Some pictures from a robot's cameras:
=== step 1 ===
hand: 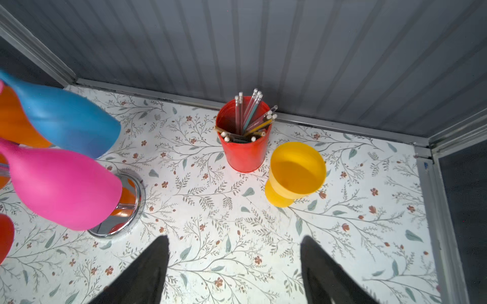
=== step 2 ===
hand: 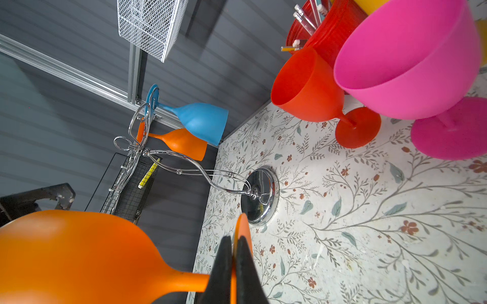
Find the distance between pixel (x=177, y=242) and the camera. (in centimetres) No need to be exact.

73 cm.

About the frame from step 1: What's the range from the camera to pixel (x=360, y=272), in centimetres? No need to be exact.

34 cm.

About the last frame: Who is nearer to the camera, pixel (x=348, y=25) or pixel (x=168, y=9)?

Pixel (x=348, y=25).

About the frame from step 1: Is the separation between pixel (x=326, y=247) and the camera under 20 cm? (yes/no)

No.

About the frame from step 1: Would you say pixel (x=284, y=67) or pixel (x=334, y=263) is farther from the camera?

Pixel (x=284, y=67).

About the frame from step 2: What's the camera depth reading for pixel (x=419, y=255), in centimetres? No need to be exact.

19 cm.

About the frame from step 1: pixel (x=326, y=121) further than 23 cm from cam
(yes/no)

Yes.

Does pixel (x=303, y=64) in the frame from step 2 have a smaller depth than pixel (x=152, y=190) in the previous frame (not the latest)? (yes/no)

Yes.

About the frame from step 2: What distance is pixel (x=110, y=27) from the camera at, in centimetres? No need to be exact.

52 cm.

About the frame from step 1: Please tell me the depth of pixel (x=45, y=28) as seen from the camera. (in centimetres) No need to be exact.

48 cm.

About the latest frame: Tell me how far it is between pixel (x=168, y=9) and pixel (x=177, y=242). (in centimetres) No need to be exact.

75 cm.

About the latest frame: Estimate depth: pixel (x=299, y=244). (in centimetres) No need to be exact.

32 cm.

